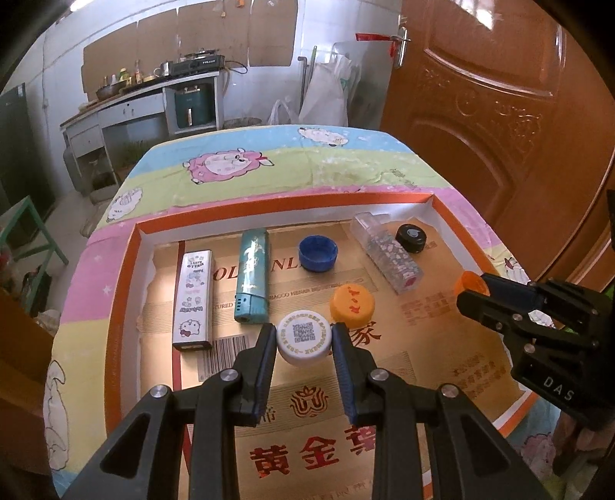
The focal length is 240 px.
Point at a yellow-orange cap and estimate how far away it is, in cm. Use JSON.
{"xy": [352, 303], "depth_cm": 14.9}
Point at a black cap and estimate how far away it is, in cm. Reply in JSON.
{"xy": [412, 237], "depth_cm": 19.9}
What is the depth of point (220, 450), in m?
0.05
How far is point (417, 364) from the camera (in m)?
0.14
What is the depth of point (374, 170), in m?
0.32
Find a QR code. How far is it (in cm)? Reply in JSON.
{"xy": [304, 332], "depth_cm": 11.9}
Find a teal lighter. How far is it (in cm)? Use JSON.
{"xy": [252, 277], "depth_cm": 15.8}
